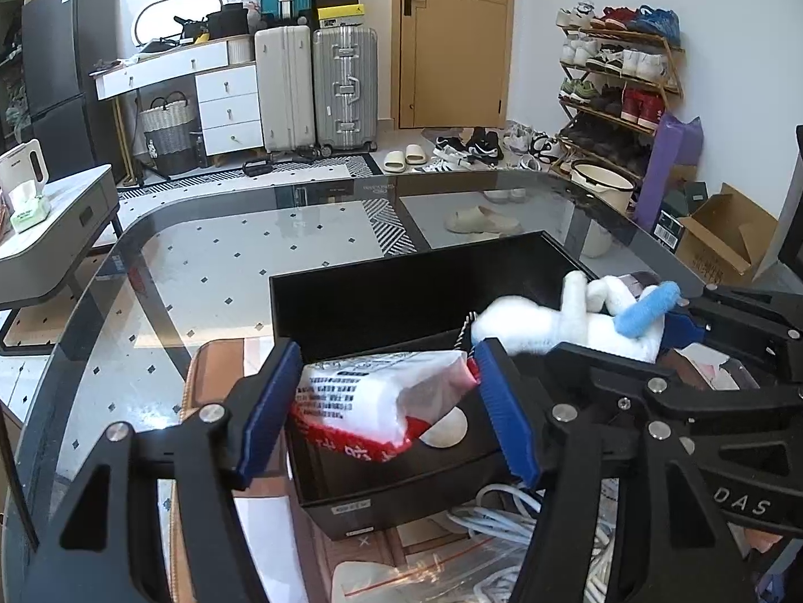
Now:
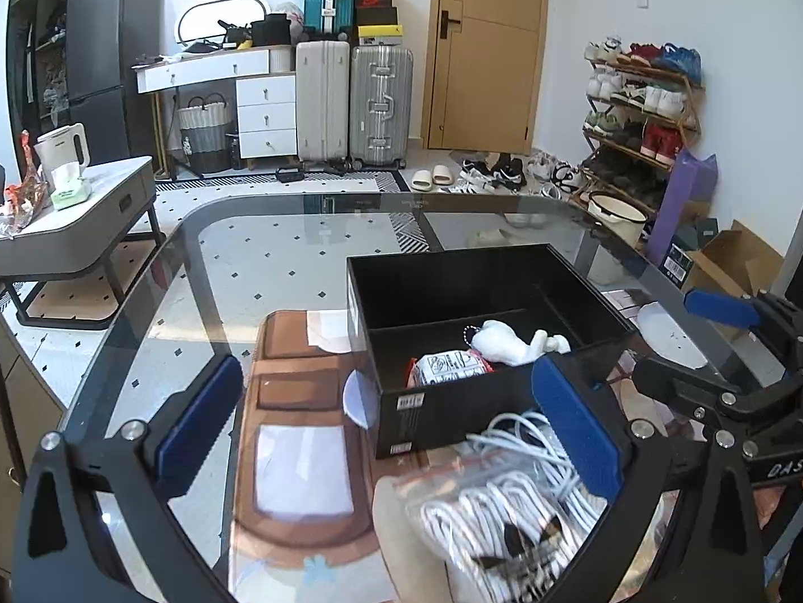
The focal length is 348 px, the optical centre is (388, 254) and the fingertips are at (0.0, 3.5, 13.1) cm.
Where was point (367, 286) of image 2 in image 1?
[298, 311]
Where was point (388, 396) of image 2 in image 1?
[314, 506]
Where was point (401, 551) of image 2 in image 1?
out of view
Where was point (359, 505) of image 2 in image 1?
[315, 596]
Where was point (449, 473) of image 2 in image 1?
[422, 578]
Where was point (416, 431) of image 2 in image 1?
[374, 518]
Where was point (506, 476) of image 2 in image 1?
[500, 574]
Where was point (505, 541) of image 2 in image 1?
out of view
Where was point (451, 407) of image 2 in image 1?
[418, 491]
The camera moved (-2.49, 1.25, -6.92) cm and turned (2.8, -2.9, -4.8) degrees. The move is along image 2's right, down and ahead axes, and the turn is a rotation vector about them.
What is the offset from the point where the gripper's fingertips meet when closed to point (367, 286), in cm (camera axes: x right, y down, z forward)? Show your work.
In image 1: (298, 311)
Lens distortion: small
With the camera's turn undone = (298, 311) rotated by (-2.8, 2.9, 4.8) degrees = (311, 321)
Shift in x = 311 - 367 = -56 px
Pixels from centre = 311 - 388 = -77 px
Depth = (focal length * move right - pixels from centre * move ahead) / shift = (348 * (-2.49) - (-77) * (-6.92)) / (-56) = (-866.52 - 532.84) / (-56) = -1399.36 / (-56) = 25.0 cm
Right of the camera = (x - centre x) * depth / focal length = (367 - 388) * 25.0 / 348 = -1.5 cm
Down from the camera = (y - centre y) * depth / focal length = (286 - 254) * 25.0 / 348 = 2.3 cm
From the fingertips = (right, down, depth) - fingertips = (-1.5, 2.3, 25.0) - (0.0, 3.5, 13.1) = (-1.5, -1.2, 11.9) cm
If I closed now, would that point be between the fingertips? no
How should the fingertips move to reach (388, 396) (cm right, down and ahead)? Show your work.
In image 1: (314, 506)
Lens distortion: too large to triangulate
Depth by eye ≈ 14.9 cm
Right of the camera ≈ 0.0 cm
Down from the camera ≈ 6.5 cm
From the fingertips = (right, down, depth) - fingertips = (0.0, 6.5, 14.9) - (0.0, 3.5, 13.1) = (0.0, 3.0, 1.8) cm
If I closed now, would that point be between the fingertips? no
